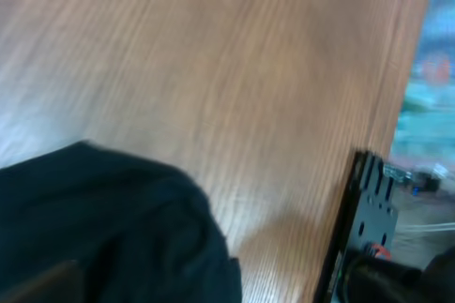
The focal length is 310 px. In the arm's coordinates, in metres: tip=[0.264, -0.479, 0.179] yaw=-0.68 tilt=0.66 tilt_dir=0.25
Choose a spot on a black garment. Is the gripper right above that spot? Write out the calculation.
Black garment: pixel (98, 209)
Spot straight below the gripper: (127, 221)
Offset right in the image: about -0.024 m
Offset up in the image: about 0.010 m
Image right, in the arm's axes = (cos(yaw), sin(yaw)) = (cos(-0.68), sin(-0.68)) = (0.778, -0.629)
Image up, in the arm's axes = (-sin(yaw), cos(yaw)) = (0.629, 0.778)
Move = offset right * image right + offset up * image up = -0.024 * (0.778, -0.629) + 0.010 * (0.629, 0.778) = (-0.012, 0.023) m
Target = tip + move = (0.264, -0.479) + (-0.012, 0.023) = (0.252, -0.456) m
Length of the move = sqrt((-0.012)^2 + 0.023^2) = 0.026 m
Lined up (within 0.02 m)? 0.026 >= 0.02, so no
